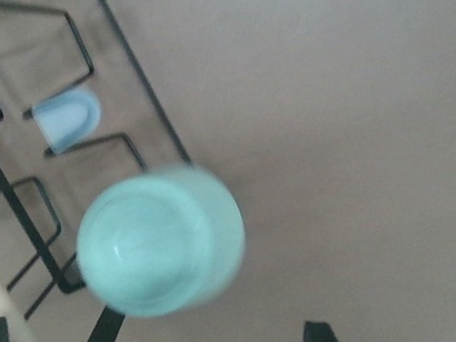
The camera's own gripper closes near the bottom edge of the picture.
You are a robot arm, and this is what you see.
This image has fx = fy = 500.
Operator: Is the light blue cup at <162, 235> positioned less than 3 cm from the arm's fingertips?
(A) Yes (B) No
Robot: B
